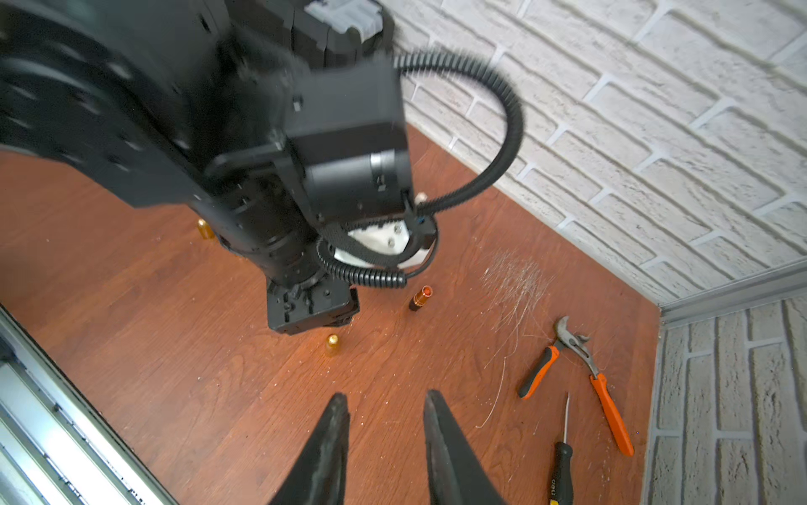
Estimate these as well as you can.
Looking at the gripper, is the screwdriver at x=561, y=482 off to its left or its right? right
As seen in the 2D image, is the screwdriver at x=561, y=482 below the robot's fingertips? yes
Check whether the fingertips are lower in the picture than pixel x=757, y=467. no
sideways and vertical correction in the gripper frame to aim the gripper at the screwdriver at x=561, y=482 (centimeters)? right: 23.3, down: 35.2
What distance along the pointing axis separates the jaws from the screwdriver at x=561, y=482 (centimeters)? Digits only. 15.3
